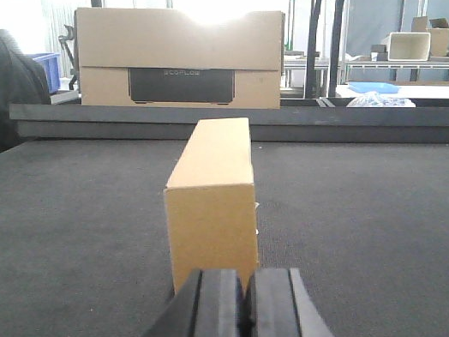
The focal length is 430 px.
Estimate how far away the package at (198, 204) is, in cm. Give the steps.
Actual size ≈ 6.6 cm
Endpoints: (165, 207), (254, 200)
Size in the image = √((254 − 165)² + (207 − 200)²) = 89 px
Distance from the camera = focal length × actual size ÷ size in the image = 430 × 6.6 ÷ 89 = 31.9 cm
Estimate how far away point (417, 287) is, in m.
0.418
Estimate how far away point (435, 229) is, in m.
0.543
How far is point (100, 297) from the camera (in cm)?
40.0
